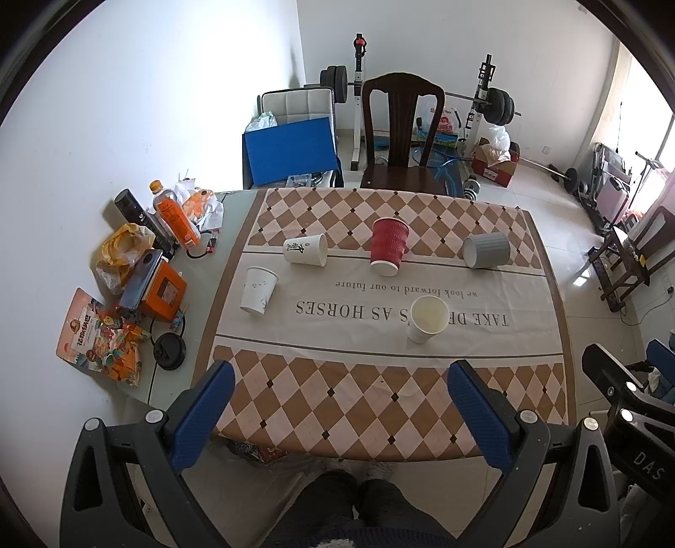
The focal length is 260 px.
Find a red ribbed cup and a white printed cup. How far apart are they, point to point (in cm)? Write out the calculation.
Red ribbed cup: at (389, 246), depth ≈ 54.0 cm
White printed cup: at (306, 249), depth ≈ 55.7 cm
Gap across the image ≈ 17.7 cm
Depth gap = 55.7 - 54.0 = 1.7 cm
Distance = sqrt(gap across the image^2 + depth gap^2) = sqrt(17.7^2 + 1.7^2) = 17.8 cm
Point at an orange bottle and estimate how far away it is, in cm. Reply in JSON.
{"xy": [171, 215], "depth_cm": 53.3}
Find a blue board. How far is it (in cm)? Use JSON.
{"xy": [289, 154], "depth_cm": 115.2}
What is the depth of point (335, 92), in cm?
150.9
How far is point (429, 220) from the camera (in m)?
0.67
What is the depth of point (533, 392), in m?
0.41
